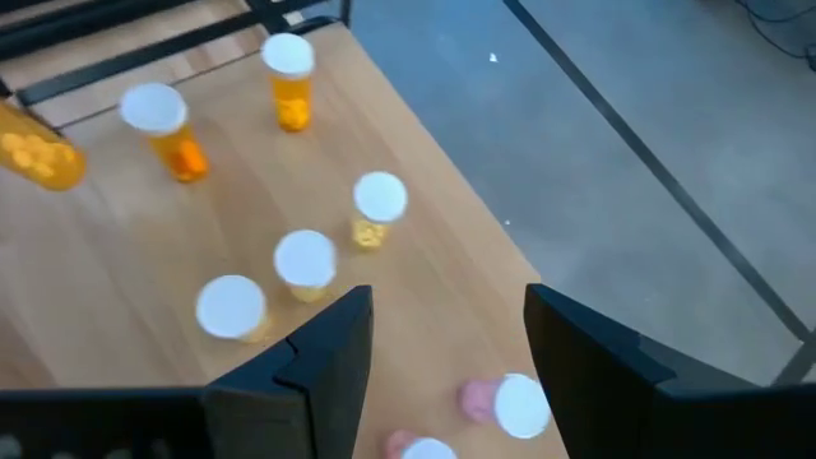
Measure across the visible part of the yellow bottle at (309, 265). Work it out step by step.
Physical span ≈ 2.7 cm
Edges: (274, 265), (335, 265)
Apparent span = 335 - 274 = 61 px
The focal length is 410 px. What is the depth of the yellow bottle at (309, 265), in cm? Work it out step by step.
Depth = focal length × physical span / apparent span = 410 × 2.7 / 61 = 18.1 cm
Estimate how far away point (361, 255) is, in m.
0.255
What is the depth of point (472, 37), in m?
1.669
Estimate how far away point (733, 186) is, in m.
1.717
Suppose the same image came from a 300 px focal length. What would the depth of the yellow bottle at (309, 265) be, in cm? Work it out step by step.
Depth = focal length × physical span / apparent span = 300 × 2.7 / 61 = 13.3 cm
